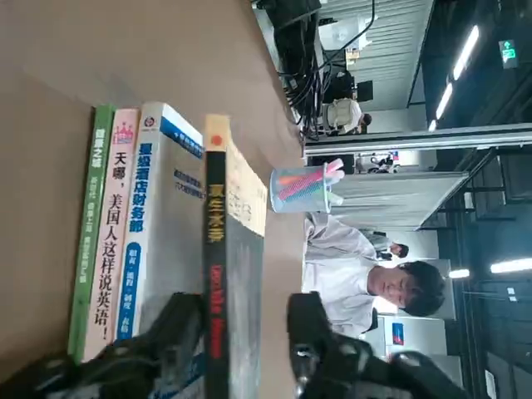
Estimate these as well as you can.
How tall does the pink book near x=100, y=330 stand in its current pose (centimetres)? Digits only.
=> 2.8
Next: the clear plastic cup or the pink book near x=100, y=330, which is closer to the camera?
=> pink book
